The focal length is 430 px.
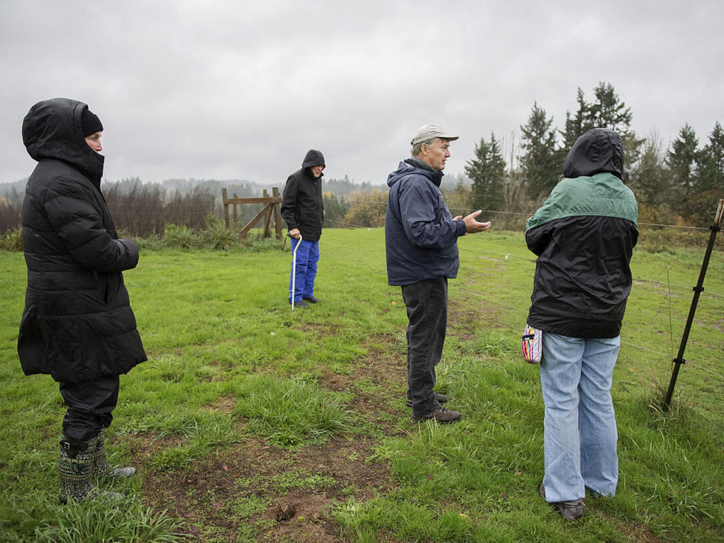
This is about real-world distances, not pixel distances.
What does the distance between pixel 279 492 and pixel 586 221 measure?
2455 millimetres

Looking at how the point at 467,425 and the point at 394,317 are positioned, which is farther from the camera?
the point at 394,317

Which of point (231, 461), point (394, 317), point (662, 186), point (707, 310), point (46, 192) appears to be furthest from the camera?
point (662, 186)

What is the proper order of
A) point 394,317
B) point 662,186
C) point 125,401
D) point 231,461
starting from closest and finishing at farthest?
point 231,461, point 125,401, point 394,317, point 662,186

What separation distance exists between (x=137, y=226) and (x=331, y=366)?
14389 millimetres

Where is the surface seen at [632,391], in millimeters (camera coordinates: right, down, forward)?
(2755, 1228, 4277)

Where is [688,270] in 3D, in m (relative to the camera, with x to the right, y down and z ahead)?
(10.24, -0.03, 13.11)

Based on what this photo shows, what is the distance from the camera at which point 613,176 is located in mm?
2410

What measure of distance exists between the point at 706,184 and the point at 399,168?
3431 centimetres

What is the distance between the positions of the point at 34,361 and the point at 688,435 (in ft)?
14.8

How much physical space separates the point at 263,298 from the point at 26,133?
4910mm

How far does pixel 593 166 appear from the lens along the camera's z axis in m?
2.40

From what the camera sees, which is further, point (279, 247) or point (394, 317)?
point (279, 247)

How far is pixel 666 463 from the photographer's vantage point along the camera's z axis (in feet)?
9.59

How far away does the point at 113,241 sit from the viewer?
2378mm

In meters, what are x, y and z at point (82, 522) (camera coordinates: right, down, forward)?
(-1.44, 1.30, 2.23)

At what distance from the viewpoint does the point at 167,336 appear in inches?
212

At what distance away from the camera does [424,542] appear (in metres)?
2.32

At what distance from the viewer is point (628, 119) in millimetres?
33268

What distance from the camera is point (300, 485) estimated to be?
2.76m

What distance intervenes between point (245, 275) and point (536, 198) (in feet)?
104

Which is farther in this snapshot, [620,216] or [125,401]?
[125,401]

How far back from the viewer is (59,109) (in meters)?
2.28
